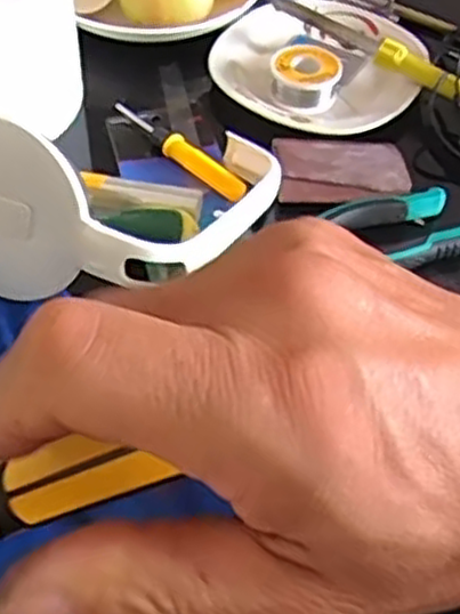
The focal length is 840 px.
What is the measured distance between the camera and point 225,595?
0.569 ft

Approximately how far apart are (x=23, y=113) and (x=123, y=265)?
175 mm

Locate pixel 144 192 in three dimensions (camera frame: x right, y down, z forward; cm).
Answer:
(-5.7, -7.6, 54.9)

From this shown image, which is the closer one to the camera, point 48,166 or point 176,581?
point 176,581

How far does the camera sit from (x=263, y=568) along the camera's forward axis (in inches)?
6.86

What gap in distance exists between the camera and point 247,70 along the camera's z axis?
638mm

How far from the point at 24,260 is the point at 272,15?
0.304 meters

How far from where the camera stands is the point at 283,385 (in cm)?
15.4

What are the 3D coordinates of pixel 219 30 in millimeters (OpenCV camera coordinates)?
(-8, -220, 648)

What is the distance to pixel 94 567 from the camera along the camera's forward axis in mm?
168

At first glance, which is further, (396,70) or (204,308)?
(396,70)

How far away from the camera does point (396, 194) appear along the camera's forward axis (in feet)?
1.860

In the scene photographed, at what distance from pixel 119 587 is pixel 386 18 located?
59.5cm

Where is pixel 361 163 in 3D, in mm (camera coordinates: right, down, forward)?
(91, -100, 579)

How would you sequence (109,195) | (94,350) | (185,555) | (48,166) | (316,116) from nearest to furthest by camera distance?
(94,350) → (185,555) → (48,166) → (109,195) → (316,116)

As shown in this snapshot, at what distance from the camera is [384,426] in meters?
0.163

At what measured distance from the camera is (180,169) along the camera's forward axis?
1.913 ft

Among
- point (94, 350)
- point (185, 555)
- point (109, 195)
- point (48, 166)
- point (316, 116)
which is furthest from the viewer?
point (316, 116)

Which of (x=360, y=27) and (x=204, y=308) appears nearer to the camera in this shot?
(x=204, y=308)

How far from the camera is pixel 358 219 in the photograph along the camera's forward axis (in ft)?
1.851

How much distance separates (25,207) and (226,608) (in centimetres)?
34.7

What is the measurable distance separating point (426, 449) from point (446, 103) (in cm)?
51.6

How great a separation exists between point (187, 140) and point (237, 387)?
46.1cm
